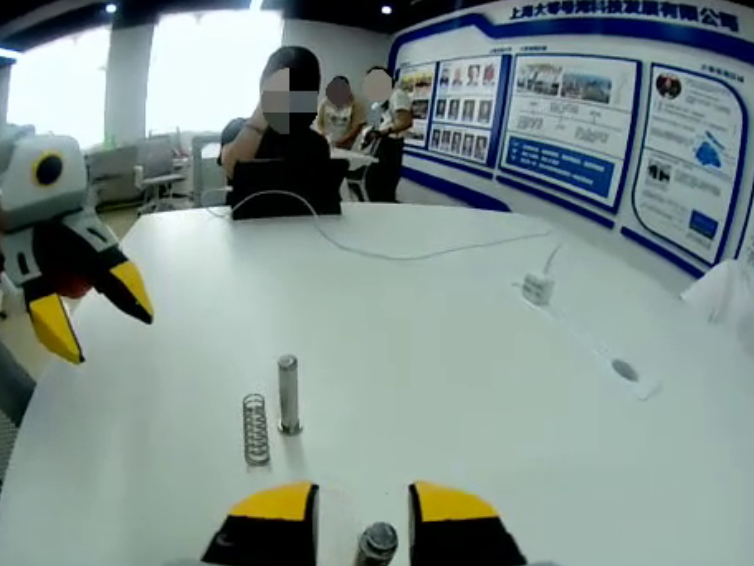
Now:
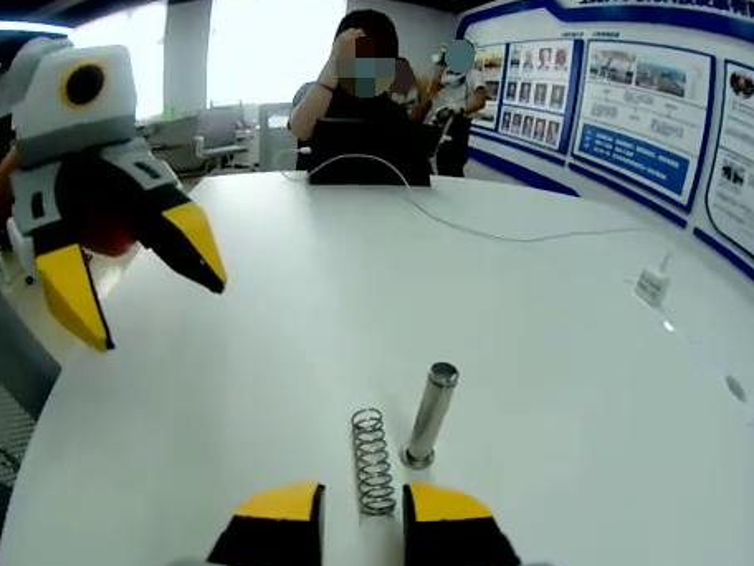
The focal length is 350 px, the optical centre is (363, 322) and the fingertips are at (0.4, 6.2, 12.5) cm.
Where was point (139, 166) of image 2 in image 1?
[91, 231]
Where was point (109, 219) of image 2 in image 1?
[73, 273]
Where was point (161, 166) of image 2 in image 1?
[106, 231]
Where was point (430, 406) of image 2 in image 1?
[285, 389]
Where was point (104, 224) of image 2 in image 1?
[70, 277]
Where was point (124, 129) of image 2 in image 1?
[79, 201]
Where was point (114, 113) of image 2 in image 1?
[71, 190]
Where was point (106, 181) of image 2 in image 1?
[68, 243]
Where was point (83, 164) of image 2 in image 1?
[50, 230]
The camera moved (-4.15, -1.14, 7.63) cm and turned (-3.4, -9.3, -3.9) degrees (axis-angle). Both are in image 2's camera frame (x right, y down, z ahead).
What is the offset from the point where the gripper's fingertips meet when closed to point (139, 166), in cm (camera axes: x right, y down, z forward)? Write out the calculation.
Same point in image 1: (91, 231)
Lens distortion: too large to triangulate
Depth ≈ 14.6 cm
Right of the camera ≈ -12.1 cm
Down from the camera ≈ -8.4 cm
Offset = (right, down, depth) − fingertips = (-12.1, -8.4, 14.6) − (0.4, 6.2, 12.5) = (-12.5, -14.6, 2.1) cm
If I closed now, would that point be between the fingertips? no
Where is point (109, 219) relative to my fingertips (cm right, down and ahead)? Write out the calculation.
Same point in image 1: (73, 273)
Lens distortion: too large to triangulate
Depth ≈ 15.7 cm
Right of the camera ≈ -14.7 cm
Down from the camera ≈ -6.0 cm
Offset = (right, down, depth) − fingertips = (-14.7, -6.0, 15.7) − (0.4, 6.2, 12.5) = (-15.1, -12.2, 3.2) cm
If I closed now, would that point be between the fingertips? no
